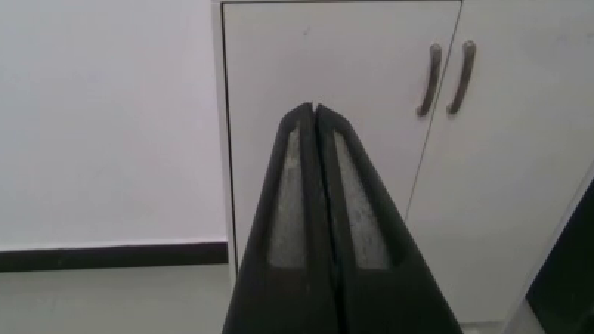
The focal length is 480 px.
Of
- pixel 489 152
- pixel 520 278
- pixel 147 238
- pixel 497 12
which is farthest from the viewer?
pixel 147 238

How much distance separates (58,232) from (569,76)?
33.80 inches

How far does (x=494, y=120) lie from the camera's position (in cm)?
53.1

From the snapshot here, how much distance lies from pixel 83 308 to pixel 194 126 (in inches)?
17.00

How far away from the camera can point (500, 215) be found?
25.18 inches

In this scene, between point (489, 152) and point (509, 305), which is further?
point (509, 305)

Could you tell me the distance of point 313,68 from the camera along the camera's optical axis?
45.3 centimetres

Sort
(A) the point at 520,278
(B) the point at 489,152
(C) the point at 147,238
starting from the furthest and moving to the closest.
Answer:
(C) the point at 147,238
(A) the point at 520,278
(B) the point at 489,152

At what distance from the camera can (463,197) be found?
1.993 ft

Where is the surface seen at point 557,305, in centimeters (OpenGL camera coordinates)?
(46.3, -24.5, -89.9)

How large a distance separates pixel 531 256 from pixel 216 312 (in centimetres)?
55.2

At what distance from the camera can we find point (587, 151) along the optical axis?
0.582 metres

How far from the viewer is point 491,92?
50.5 centimetres

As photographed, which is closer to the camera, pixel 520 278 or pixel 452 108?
pixel 452 108

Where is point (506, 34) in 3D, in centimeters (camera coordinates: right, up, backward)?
(19.7, 12.6, -46.2)

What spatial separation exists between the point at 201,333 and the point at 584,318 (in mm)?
654

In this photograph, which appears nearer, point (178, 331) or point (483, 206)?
point (483, 206)

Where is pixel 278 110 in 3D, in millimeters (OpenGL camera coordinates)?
(-19, 57, -476)

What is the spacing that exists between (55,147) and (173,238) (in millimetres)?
288

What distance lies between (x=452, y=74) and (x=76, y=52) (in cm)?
51.3

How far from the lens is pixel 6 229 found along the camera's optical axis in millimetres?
880

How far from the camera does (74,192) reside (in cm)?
84.3

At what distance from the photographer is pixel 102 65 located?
2.270ft
